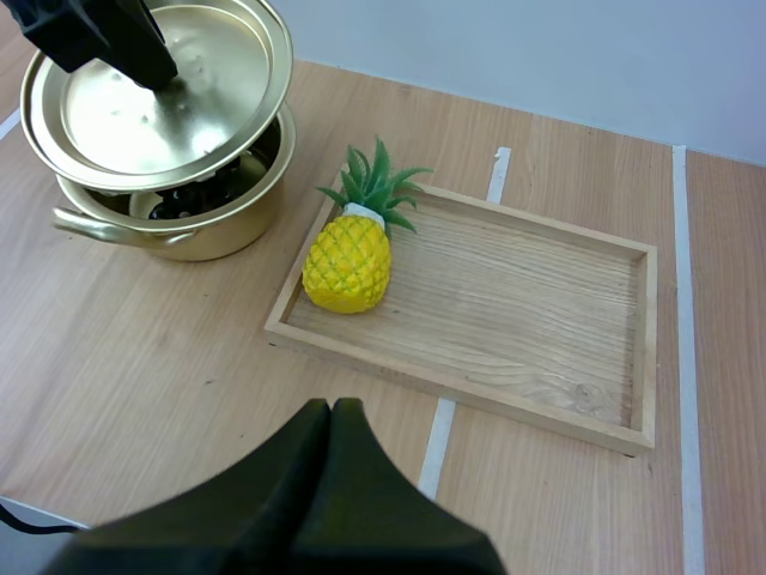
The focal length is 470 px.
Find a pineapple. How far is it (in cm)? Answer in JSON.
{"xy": [347, 268], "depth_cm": 29.3}
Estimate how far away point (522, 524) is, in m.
0.285
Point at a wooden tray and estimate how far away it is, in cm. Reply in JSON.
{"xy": [515, 314], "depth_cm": 34.7}
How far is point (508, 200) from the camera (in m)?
0.409
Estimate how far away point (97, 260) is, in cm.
36.3
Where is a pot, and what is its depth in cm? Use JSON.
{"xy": [213, 234], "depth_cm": 32.6}
